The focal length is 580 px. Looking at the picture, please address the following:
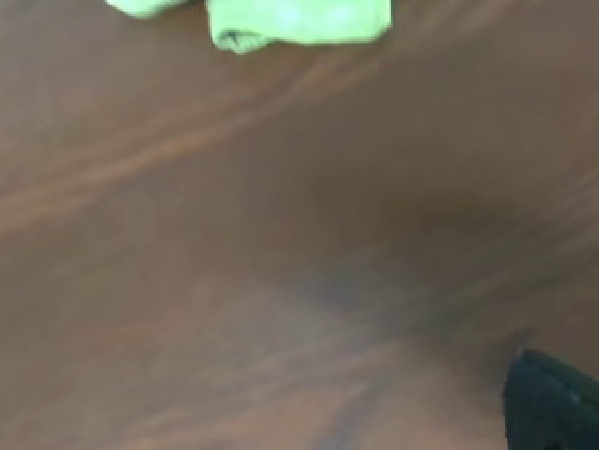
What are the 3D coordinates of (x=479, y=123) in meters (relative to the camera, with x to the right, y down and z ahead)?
(0.104, -0.060, 0.353)

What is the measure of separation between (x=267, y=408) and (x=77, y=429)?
108mm

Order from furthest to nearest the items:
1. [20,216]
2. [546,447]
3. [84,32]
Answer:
[84,32] → [20,216] → [546,447]

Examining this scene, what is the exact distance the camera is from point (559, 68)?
0.36 m

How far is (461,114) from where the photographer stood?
35.8cm

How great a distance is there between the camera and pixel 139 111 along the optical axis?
407mm

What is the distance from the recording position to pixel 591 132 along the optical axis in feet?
1.11

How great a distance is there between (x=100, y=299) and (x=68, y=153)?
0.12 metres

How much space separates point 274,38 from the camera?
0.41 metres

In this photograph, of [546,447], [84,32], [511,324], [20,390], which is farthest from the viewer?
[84,32]

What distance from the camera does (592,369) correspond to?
28.8cm

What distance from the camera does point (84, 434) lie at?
310 mm

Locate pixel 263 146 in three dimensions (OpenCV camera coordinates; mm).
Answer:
(-24, -51, 373)

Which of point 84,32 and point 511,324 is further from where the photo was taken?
point 84,32

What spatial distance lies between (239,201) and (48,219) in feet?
0.45

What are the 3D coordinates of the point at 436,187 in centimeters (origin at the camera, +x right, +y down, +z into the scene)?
(7.6, -2.2, 34.0)

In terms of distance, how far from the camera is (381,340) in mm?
308

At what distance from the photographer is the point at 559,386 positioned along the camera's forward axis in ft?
0.29

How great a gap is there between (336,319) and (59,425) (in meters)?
0.17

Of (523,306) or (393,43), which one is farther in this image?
(393,43)

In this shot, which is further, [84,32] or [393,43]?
[84,32]

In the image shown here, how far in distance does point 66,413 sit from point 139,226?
0.12m

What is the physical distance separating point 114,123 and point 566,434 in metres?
0.38
